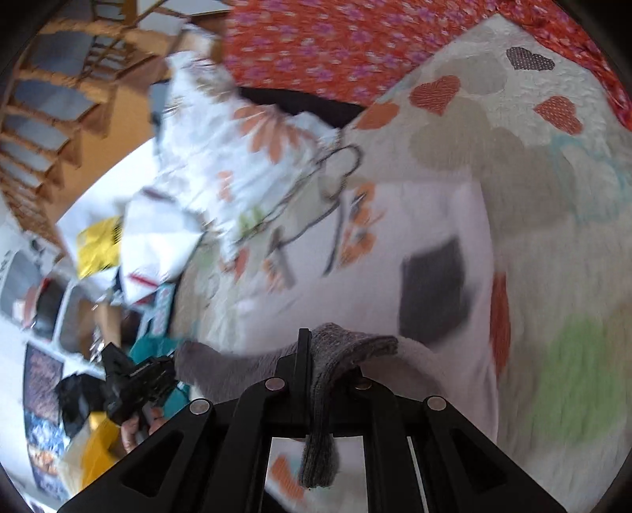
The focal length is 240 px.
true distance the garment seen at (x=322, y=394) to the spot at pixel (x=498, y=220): 7.9 in
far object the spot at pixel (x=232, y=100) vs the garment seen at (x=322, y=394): the spot at pixel (x=232, y=100)
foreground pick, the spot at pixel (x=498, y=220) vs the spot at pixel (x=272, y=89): the spot at pixel (x=498, y=220)
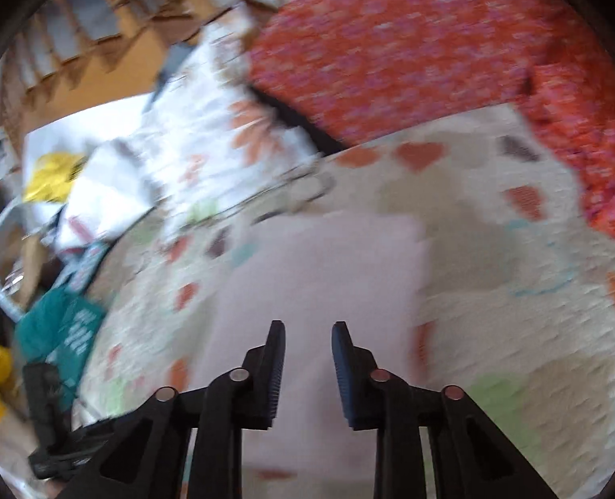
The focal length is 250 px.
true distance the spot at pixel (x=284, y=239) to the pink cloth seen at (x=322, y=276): 3.2 in
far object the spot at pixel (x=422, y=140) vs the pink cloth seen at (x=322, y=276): the spot at pixel (x=422, y=140)
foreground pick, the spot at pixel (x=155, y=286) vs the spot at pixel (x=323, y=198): the spot at pixel (x=323, y=198)
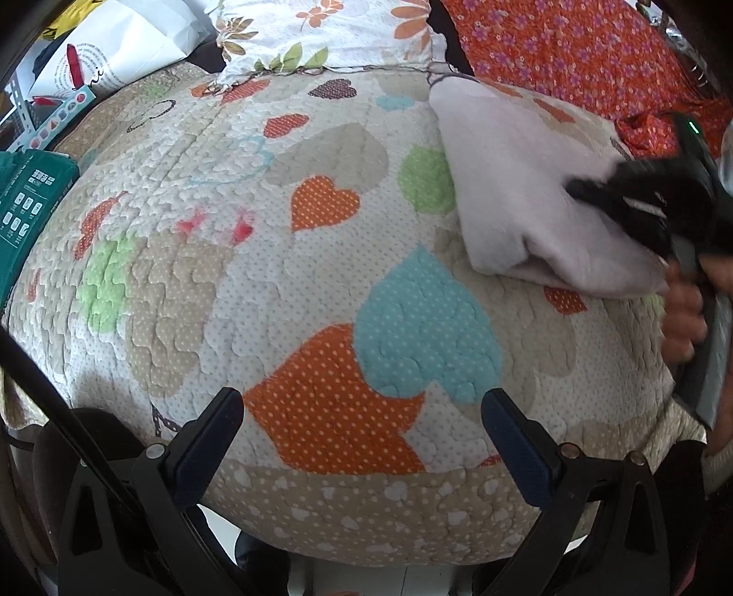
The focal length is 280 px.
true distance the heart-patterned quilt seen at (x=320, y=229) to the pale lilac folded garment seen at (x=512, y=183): 5.3 in
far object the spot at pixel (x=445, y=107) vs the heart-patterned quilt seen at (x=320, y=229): the spot at pixel (x=445, y=107)
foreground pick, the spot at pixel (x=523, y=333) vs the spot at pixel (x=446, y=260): the spot at pixel (x=523, y=333)
